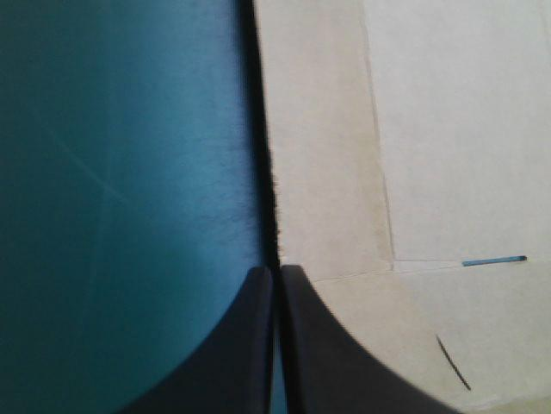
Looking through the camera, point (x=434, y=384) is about 30.6 cm away.
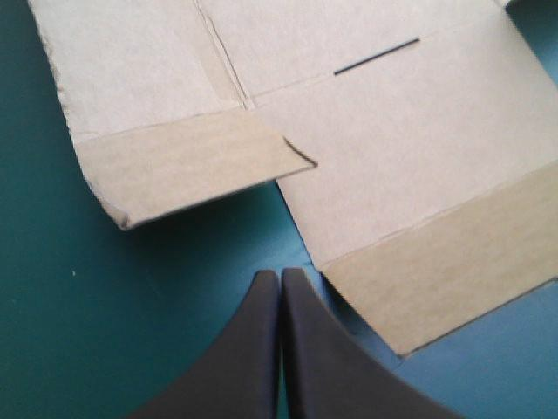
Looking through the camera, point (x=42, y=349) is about 21.1 cm away.
